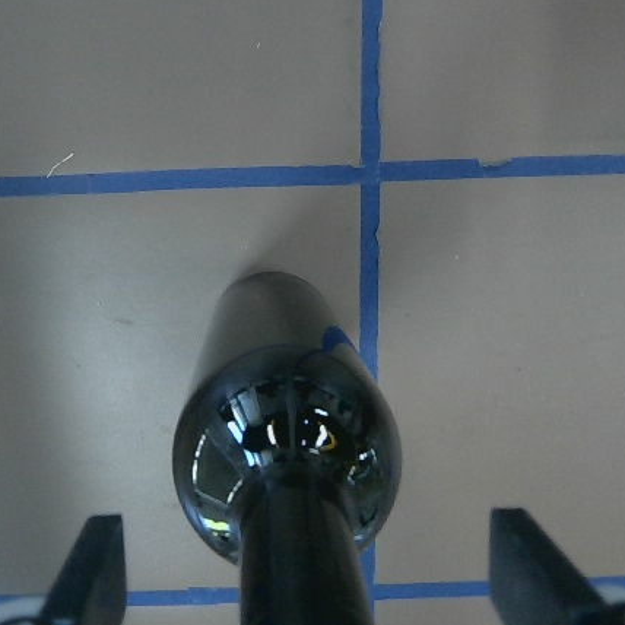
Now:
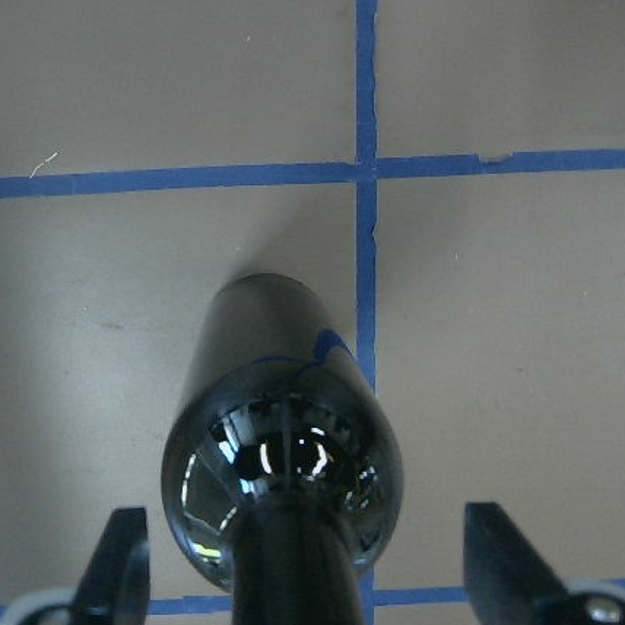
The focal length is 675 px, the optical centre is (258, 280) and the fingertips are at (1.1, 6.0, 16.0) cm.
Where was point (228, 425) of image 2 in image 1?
[236, 406]
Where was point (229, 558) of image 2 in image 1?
[237, 530]
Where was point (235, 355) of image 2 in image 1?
[242, 343]
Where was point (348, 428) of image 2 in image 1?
[350, 410]
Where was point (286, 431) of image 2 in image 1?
[291, 410]
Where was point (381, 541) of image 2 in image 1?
[380, 517]
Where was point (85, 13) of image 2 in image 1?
[101, 19]
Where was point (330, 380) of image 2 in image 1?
[334, 365]
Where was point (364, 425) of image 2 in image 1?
[365, 407]
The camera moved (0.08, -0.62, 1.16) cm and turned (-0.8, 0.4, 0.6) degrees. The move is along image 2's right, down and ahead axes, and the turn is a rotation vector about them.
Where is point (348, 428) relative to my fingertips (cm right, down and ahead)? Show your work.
In image 1: (350, 410)
Lens distortion: small
With the camera's turn undone = (350, 410) rotated by (0.8, -0.4, -0.6) degrees = (346, 399)
Disparity in y = 399 - 428 = -29 px
Pixels from centre = 399 - 280 = 119 px
Depth = (focal length * move down - pixels from centre * move ahead) / disparity = (675 * (-0.62) - 119 * 1.16) / (-29) = (-418.5 - 138.04) / (-29) = -556.54 / (-29) = 19.2 cm
Right of the camera = (x - centre x) * depth / focal length = (348 - 258) * 19.2 / 675 = 2.6 cm
Down from the camera = (y - centre y) * depth / focal length = (428 - 280) * 19.2 / 675 = 4.2 cm
Offset = (right, down, depth) - fingertips = (2.6, 4.2, 19.2) - (1.1, 6.0, 16.0) = (1.5, -1.8, 3.2) cm
Is that point where the fingertips would close? no
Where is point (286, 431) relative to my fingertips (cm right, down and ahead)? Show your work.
In image 1: (291, 410)
Lens distortion: small
With the camera's turn undone = (291, 410) rotated by (0.8, -0.4, -0.6) degrees = (288, 400)
Disparity in y = 400 - 431 = -31 px
Pixels from centre = 400 - 280 = 120 px
Depth = (focal length * move down - pixels from centre * move ahead) / disparity = (675 * (-0.62) - 120 * 1.16) / (-31) = (-418.5 - 139.2) / (-31) = -557.7 / (-31) = 18.0 cm
Right of the camera = (x - centre x) * depth / focal length = (286 - 258) * 18.0 / 675 = 0.7 cm
Down from the camera = (y - centre y) * depth / focal length = (431 - 280) * 18.0 / 675 = 4.0 cm
Offset = (right, down, depth) - fingertips = (0.7, 4.0, 18.0) - (1.1, 6.0, 16.0) = (-0.4, -2.0, 2.0) cm
Is that point where the fingertips would close? no
